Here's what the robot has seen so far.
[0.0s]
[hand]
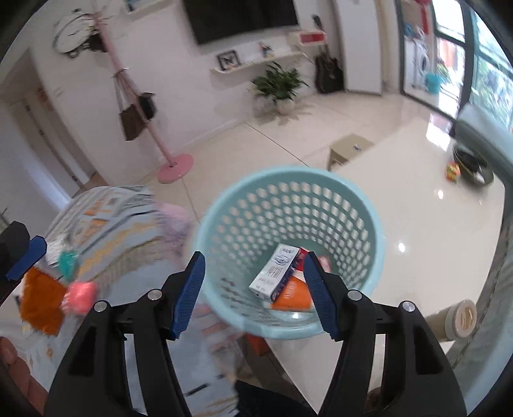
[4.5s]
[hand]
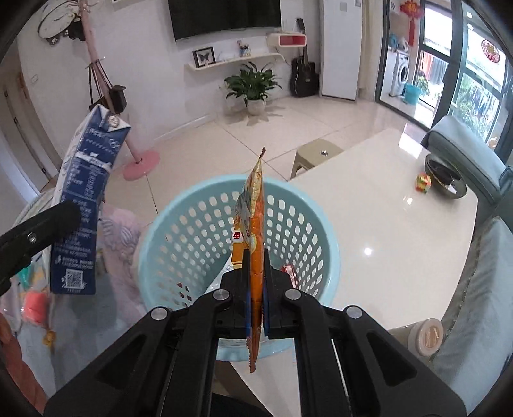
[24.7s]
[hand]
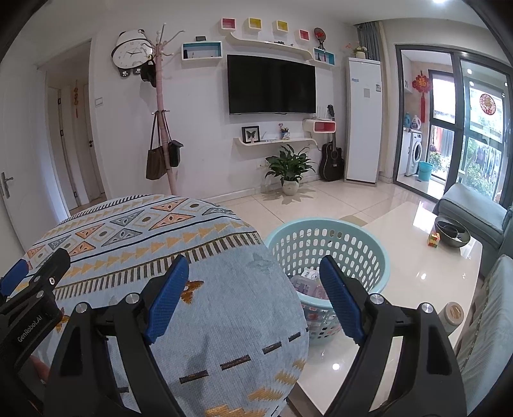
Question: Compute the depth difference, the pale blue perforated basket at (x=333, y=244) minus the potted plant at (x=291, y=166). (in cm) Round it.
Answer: Roughly -148 centimetres.

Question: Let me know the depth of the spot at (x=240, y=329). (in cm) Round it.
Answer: Its depth is about 16 centimetres.

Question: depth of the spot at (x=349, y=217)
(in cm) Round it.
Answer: It's about 124 centimetres away.

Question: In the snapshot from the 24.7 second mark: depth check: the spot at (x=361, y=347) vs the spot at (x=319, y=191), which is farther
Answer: The more distant is the spot at (x=319, y=191).

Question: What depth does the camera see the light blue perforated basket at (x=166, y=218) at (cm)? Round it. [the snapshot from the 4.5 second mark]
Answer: It's 29 centimetres away.

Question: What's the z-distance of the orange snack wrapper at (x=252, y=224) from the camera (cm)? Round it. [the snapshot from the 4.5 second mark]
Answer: 10 centimetres, roughly.

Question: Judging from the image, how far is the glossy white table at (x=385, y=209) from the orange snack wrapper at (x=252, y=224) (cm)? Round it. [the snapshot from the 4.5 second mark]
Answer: My estimate is 59 centimetres.

